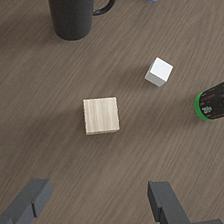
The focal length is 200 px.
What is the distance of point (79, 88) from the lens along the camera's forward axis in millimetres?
315

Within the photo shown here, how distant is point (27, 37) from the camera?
317 millimetres

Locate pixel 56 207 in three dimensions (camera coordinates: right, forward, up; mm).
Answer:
(-85, 278, -146)

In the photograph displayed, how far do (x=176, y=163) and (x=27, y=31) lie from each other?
34.4cm

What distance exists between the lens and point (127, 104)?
32.1cm

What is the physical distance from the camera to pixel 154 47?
13.67 inches

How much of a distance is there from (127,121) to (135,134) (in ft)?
0.08

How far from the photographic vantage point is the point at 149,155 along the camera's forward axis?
1.024 feet

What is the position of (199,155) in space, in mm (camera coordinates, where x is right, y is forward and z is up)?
(152, 324, -75)

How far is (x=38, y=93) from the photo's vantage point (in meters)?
0.30

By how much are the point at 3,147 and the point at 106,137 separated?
0.539ft

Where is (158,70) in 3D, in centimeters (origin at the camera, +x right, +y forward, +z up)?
(7.4, 30.7, 6.6)

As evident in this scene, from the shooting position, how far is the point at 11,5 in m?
0.32

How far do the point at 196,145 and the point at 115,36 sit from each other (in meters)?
0.24

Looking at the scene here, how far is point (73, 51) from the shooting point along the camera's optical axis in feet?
1.06

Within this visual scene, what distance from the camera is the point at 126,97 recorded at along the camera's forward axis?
1.059 feet
